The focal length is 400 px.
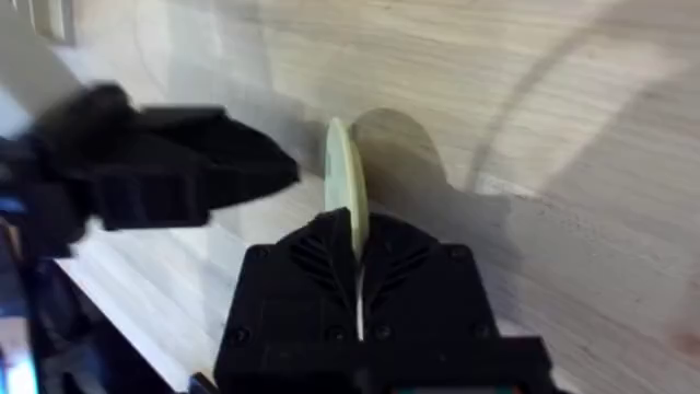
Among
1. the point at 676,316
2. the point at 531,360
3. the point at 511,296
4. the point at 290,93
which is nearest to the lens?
the point at 531,360

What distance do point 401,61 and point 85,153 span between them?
0.170 meters

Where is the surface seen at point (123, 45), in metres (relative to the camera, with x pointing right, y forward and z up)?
(-0.238, 0.411, 0.150)

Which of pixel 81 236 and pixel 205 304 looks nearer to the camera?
pixel 81 236

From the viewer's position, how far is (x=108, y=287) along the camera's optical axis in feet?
1.857

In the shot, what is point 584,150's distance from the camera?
0.188 m

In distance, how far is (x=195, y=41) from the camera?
34.0cm

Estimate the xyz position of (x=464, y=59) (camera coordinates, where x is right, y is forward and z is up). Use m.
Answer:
(0.057, 0.211, 0.069)

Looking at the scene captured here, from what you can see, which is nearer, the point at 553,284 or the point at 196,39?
the point at 553,284

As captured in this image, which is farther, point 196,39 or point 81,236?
point 196,39

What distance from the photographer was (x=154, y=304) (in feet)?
1.612

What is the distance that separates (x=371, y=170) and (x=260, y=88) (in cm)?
11.4

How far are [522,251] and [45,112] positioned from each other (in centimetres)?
25.2

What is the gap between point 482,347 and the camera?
10.4cm

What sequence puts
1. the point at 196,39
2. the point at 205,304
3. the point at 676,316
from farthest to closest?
1. the point at 205,304
2. the point at 196,39
3. the point at 676,316

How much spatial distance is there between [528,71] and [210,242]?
1.047 feet

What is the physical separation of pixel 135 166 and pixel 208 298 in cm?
26.0

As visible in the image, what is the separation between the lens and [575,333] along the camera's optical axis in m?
0.208

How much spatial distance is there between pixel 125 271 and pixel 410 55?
480 millimetres

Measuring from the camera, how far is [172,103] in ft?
1.248

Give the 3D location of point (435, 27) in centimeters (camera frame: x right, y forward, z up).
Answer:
(4.4, 21.6, 8.8)

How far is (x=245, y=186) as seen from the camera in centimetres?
21.7

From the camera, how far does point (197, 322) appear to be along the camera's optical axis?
1.436 feet
